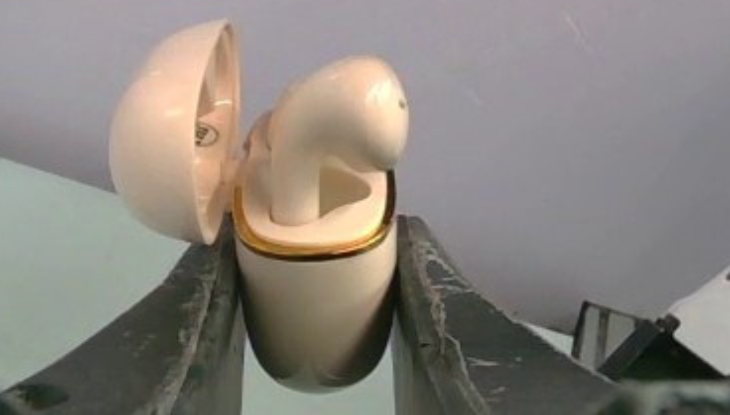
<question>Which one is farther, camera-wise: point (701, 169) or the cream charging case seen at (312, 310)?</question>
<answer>Point (701, 169)</answer>
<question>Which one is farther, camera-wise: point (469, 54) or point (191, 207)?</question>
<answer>Point (469, 54)</answer>
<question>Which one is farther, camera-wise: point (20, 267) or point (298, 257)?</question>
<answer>Point (20, 267)</answer>
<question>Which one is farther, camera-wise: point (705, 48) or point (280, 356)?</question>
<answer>Point (705, 48)</answer>
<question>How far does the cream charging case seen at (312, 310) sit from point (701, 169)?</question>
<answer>About 65.8 centimetres</answer>
